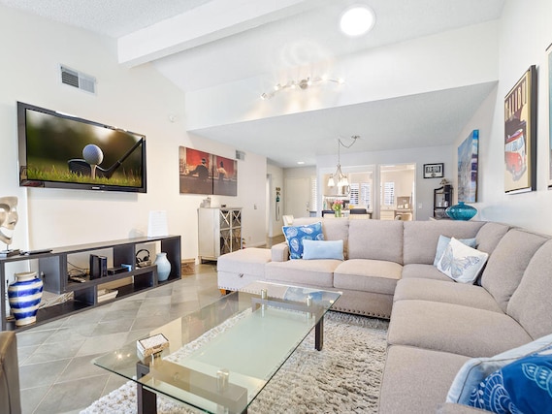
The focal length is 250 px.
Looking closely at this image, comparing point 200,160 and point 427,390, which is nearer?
point 427,390

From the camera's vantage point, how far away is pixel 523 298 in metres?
1.19

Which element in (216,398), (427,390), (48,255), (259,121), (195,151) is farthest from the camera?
(195,151)

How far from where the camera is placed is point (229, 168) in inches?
212

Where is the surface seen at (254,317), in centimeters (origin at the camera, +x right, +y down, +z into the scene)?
(-14, 75, 173)

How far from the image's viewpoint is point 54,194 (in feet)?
9.03

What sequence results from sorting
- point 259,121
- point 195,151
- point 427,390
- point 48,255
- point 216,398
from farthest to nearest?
1. point 195,151
2. point 259,121
3. point 48,255
4. point 216,398
5. point 427,390

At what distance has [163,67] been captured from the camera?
377 centimetres

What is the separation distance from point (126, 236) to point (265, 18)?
3025 millimetres

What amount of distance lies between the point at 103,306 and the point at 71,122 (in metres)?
1.96

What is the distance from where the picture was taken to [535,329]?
1031 millimetres

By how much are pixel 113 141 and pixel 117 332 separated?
2204 millimetres

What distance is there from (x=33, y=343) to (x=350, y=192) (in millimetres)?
6556

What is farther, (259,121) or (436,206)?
(436,206)

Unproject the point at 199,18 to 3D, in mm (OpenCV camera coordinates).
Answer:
(-785, -1948, 2655)

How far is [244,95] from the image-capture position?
150 inches

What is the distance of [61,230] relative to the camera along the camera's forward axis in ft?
9.17

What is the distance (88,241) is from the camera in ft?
9.91

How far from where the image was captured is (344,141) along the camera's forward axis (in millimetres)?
5014

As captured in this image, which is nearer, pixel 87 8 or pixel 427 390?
pixel 427 390

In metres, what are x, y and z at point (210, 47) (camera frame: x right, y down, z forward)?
(-0.83, -2.05, 3.27)

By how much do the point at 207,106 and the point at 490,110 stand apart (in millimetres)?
3826

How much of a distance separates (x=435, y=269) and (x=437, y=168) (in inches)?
154
